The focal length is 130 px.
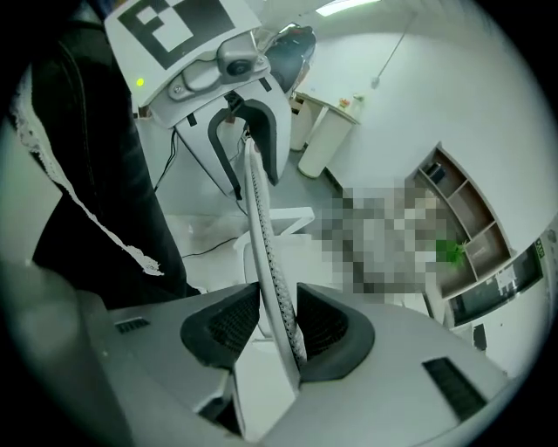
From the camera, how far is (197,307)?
0.185ft

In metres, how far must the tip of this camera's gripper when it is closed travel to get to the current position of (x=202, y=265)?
0.88

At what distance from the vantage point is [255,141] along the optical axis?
0.14m

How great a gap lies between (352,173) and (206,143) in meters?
1.58

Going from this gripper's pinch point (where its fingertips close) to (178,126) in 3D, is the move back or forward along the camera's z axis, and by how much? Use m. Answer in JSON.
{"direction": "back", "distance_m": 0.028}

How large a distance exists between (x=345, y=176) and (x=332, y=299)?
162.3 centimetres

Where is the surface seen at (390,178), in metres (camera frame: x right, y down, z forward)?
(1.016, -0.381, 0.963)

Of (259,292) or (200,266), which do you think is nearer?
(259,292)

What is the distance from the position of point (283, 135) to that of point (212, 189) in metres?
0.89

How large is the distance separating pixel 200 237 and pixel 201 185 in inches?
14.84

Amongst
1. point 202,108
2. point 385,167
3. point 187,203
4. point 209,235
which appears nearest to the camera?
point 202,108

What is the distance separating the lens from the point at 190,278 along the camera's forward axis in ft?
2.32

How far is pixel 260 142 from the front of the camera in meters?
0.13

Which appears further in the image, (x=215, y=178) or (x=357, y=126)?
(x=357, y=126)

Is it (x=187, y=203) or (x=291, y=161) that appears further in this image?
(x=291, y=161)

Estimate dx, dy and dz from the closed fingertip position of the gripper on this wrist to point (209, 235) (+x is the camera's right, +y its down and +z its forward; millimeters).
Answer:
(-490, 56, 763)

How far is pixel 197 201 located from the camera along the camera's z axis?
0.77 meters

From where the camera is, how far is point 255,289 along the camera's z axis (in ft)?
0.31

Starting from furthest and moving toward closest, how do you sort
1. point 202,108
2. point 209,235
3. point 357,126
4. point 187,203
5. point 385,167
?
point 357,126 → point 385,167 → point 209,235 → point 187,203 → point 202,108

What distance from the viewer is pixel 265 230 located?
0.357 ft

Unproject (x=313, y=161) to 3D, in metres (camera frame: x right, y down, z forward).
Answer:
(0.377, -0.642, 1.356)

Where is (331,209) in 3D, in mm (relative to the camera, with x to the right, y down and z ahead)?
(526, -101, 1260)

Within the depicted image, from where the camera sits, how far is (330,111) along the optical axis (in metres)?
0.97

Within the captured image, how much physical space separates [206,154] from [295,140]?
1972mm

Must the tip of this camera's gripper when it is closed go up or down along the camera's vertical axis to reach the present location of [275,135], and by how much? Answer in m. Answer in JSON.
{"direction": "up", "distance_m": 0.133}

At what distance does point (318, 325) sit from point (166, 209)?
3.140 ft

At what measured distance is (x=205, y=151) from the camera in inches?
3.87
